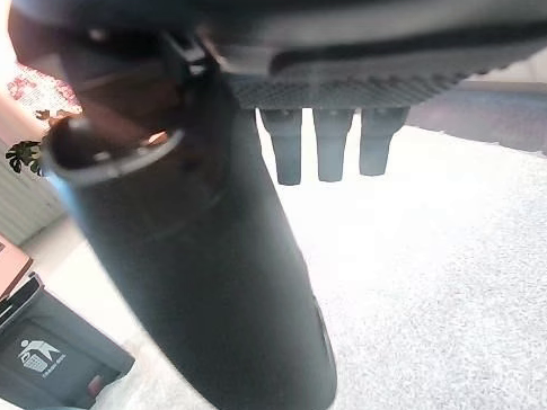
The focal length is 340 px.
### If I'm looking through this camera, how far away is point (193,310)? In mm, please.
64 mm, roughly.

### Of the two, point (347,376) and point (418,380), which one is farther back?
It would be point (347,376).

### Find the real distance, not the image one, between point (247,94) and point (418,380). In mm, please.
About 505 mm, straight-line.

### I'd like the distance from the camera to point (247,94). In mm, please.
Estimated at 66 mm.

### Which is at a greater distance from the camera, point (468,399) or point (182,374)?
Point (468,399) sits farther back.

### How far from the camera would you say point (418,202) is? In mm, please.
Point (418,202) sits about 709 mm away.

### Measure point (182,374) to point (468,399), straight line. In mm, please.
Estimated: 455 mm.

